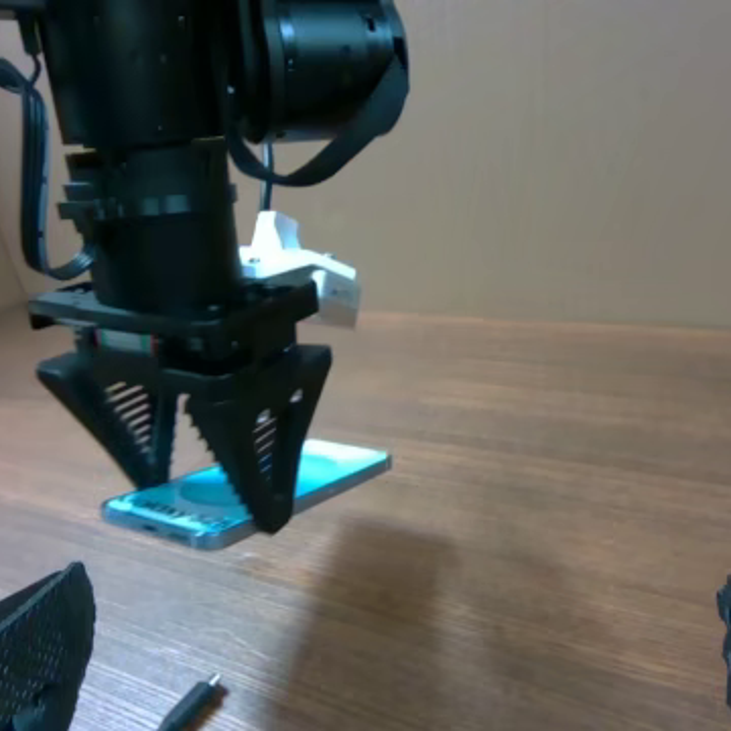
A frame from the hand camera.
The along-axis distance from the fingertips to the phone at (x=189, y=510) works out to 14.8 cm.
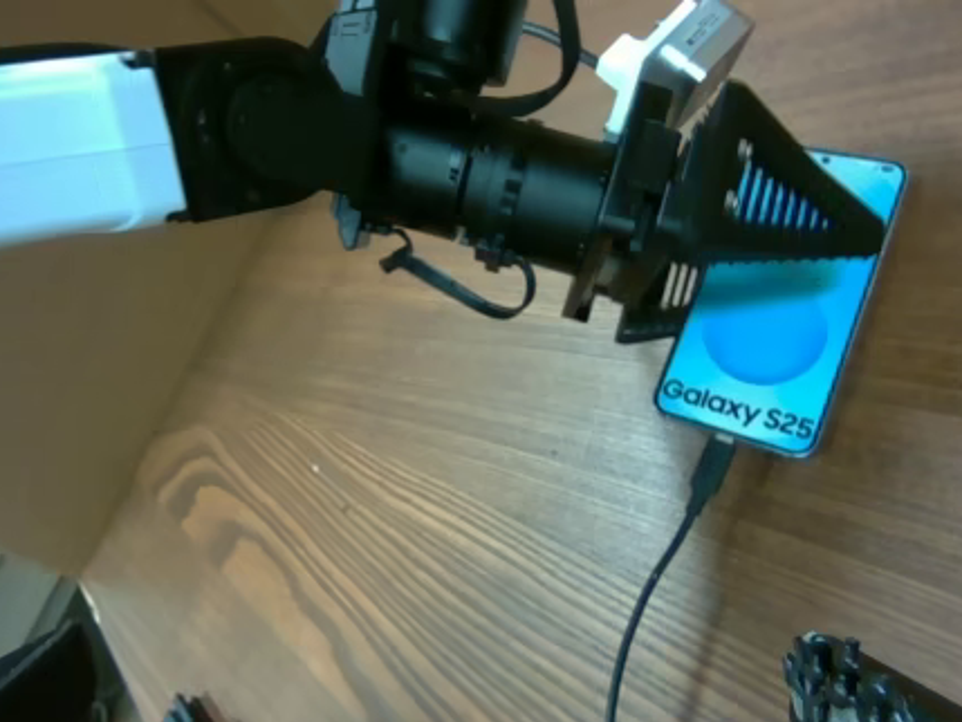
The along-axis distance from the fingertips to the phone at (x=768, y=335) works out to 24.2 cm.
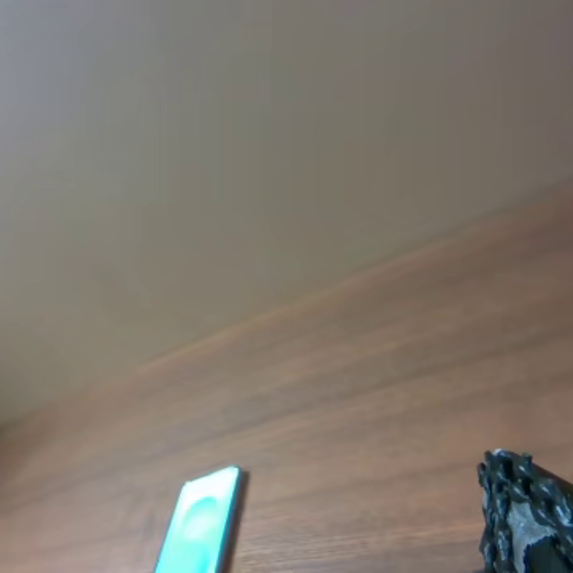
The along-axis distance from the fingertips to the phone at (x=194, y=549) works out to 21.1 cm.
